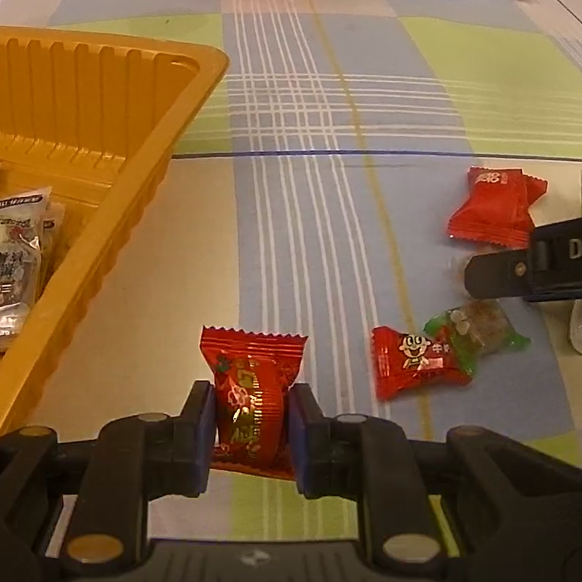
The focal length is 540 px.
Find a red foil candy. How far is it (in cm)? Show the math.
Position in the image: (253, 368)
Edge pixels: (240, 470), (254, 333)
Size in pixels = sqrt((254 - 240)^2 + (470 - 333)^2) = 138 px
Real size: about 4.1 cm
Distance = focal length * real size / size in pixels = 540 * 4.1 / 138 = 16.0 cm
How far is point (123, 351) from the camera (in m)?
0.23
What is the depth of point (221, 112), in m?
0.32
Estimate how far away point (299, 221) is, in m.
0.27
